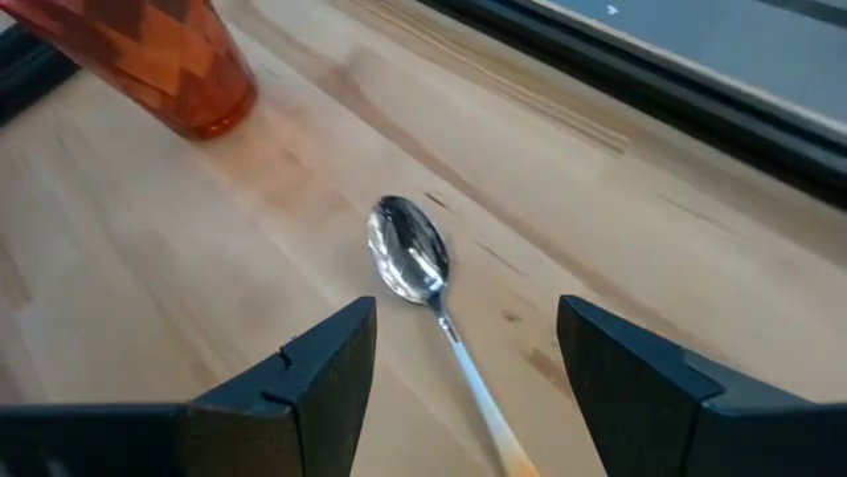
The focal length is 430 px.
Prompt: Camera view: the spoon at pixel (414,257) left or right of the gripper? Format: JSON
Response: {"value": "left"}

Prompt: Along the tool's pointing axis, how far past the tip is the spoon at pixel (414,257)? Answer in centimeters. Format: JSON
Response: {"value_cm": 8.7}

